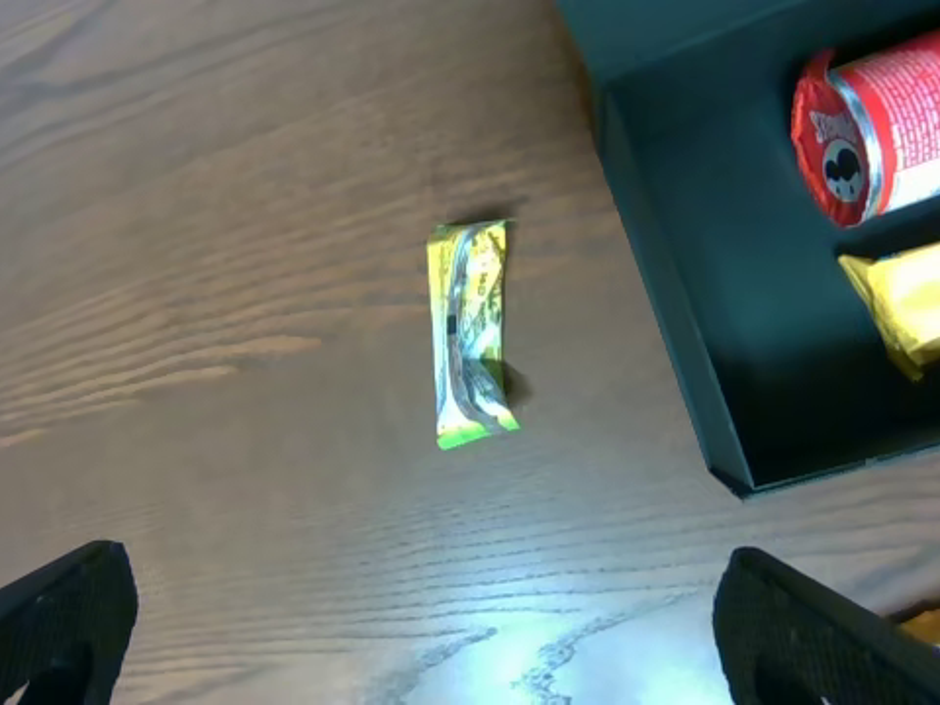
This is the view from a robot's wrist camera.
Is the green packet at [472, 333] within a radius of 0.1 m around the gripper fingertips?
(A) Yes
(B) No
(B) No
